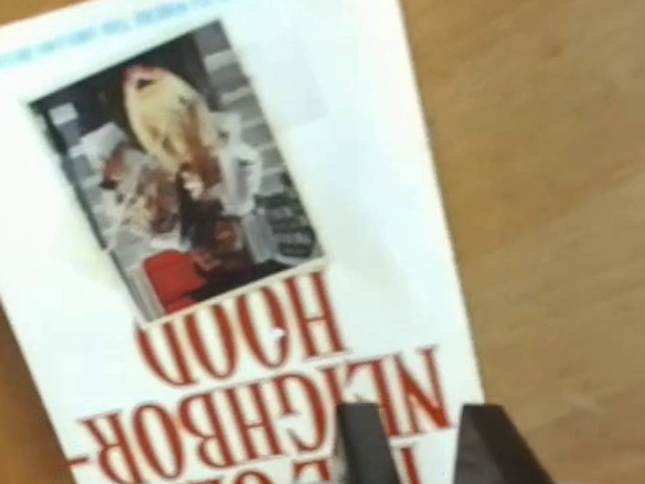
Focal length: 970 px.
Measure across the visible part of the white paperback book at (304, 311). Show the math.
Real size: about 10.8 cm
Opposite edges: (38, 388), (455, 268)
Size in the image = sqrt((455 - 38)^2 + (388 - 268)^2) = 434 px
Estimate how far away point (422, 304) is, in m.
0.223
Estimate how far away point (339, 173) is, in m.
0.215
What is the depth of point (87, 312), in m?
0.238
